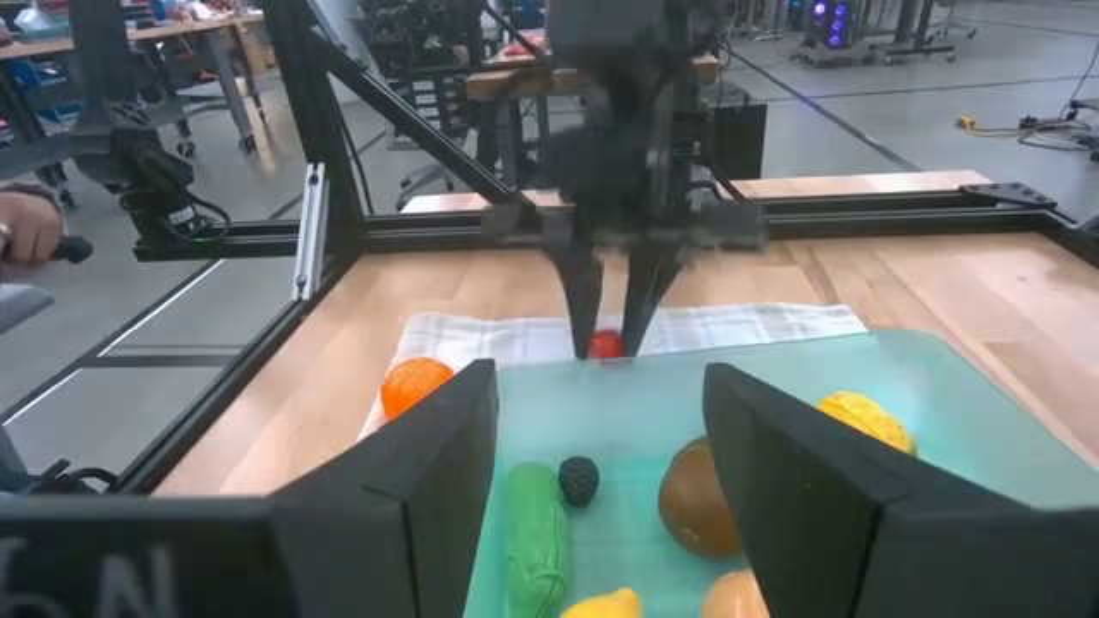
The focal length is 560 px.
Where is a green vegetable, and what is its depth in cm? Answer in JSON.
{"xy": [540, 569], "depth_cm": 25.0}
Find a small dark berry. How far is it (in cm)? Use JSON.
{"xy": [577, 472], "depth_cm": 30.5}
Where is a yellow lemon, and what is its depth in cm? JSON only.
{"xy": [852, 409], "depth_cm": 29.1}
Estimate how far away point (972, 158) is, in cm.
299.5
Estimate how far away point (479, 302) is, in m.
0.527
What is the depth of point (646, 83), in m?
0.317
